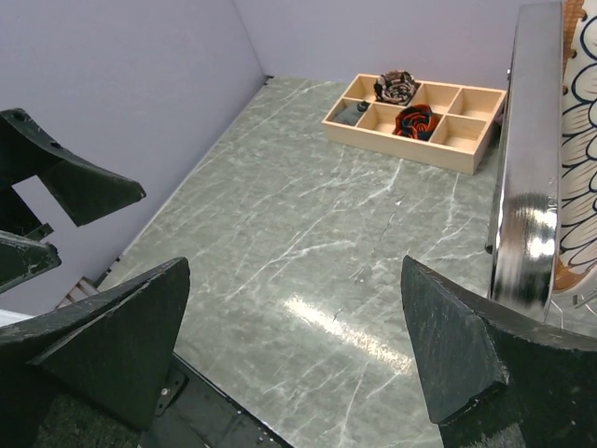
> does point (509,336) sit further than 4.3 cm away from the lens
Yes
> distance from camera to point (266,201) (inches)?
Approximately 29.8 in
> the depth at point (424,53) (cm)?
Approximately 71.1 cm
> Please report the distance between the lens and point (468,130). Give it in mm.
Approximately 654 mm
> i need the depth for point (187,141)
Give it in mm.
Approximately 909 mm
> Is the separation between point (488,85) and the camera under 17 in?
No
